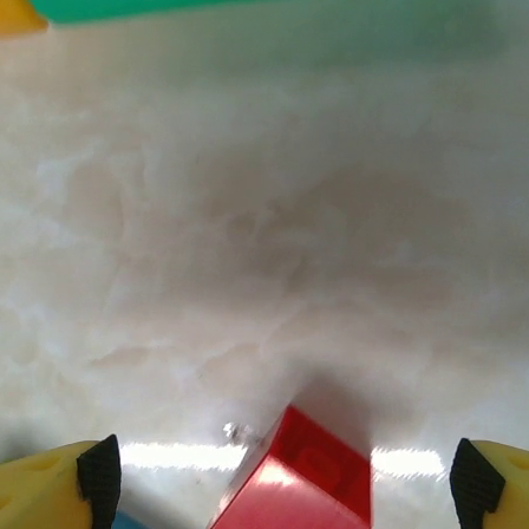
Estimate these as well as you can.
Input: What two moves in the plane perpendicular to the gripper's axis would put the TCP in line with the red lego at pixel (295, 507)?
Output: 0.3 centimetres right, 2.8 centimetres down
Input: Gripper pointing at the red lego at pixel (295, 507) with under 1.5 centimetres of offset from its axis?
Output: Nope
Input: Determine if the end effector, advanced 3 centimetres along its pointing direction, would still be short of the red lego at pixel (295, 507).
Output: Nope
